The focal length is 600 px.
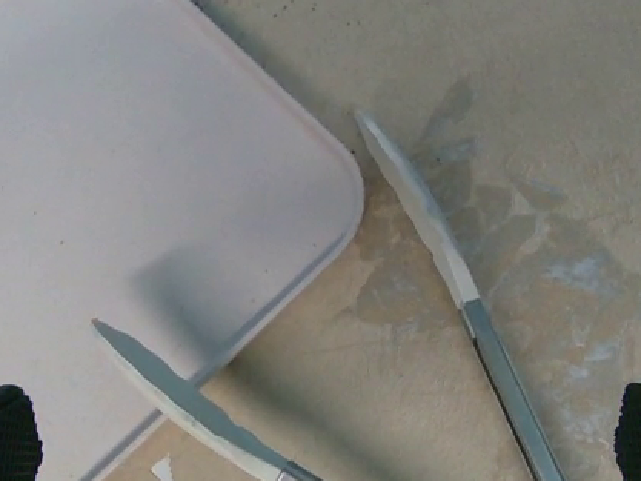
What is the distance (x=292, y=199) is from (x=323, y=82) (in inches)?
2.34

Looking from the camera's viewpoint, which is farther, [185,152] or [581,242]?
[185,152]

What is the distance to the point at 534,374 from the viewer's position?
23.5cm

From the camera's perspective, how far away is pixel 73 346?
0.894 feet

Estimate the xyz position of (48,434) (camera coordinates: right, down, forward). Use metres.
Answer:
(-0.119, 0.084, 0.265)

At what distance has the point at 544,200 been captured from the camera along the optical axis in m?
0.250

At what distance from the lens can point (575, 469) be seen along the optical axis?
0.738 feet

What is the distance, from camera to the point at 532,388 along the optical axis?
9.22 inches

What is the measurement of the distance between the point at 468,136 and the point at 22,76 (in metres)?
0.234

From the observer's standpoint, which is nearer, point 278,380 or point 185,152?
point 278,380

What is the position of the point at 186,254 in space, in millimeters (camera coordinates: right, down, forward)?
(-60, 6, 273)

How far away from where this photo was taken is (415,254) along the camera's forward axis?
0.255m

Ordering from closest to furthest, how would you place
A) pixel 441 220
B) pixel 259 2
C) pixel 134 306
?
pixel 441 220 < pixel 134 306 < pixel 259 2

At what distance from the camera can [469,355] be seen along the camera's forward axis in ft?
0.792

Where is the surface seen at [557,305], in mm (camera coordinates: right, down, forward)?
(94, 25, 240)

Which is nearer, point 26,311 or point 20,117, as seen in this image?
point 26,311

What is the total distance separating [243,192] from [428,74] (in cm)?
10.0

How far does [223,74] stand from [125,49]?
5.8 centimetres

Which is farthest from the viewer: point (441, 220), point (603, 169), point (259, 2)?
point (259, 2)

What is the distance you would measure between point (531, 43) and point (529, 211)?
7.9 centimetres

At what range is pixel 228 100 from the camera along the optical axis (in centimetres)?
28.8

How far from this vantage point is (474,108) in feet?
0.871

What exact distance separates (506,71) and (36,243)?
0.770ft
